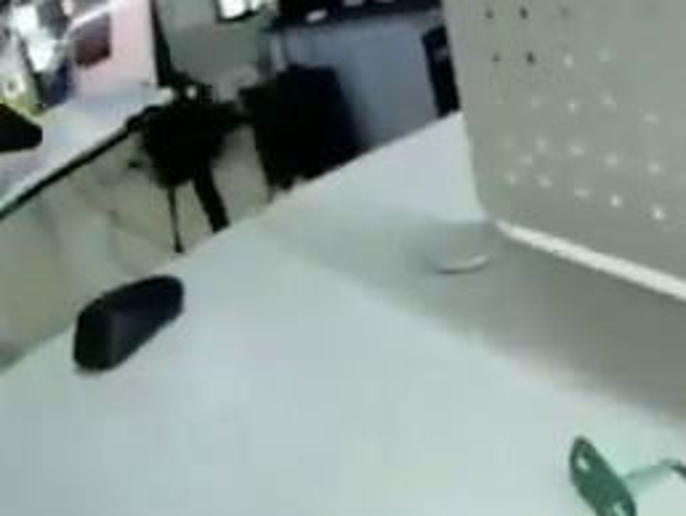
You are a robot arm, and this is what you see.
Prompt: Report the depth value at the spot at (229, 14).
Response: I'd estimate 512.6 centimeters.

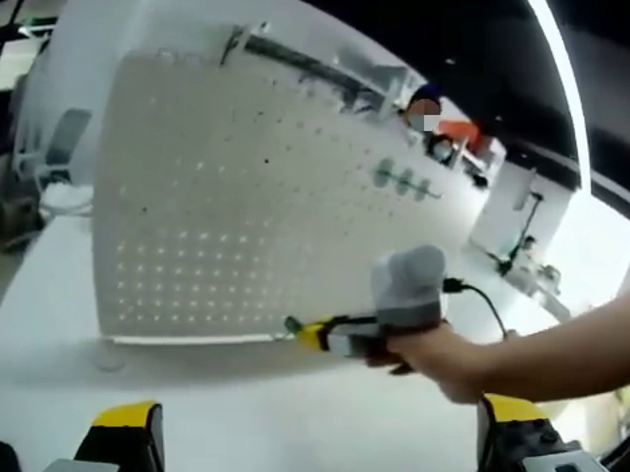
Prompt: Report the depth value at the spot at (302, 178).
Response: I'd estimate 35.8 centimeters.

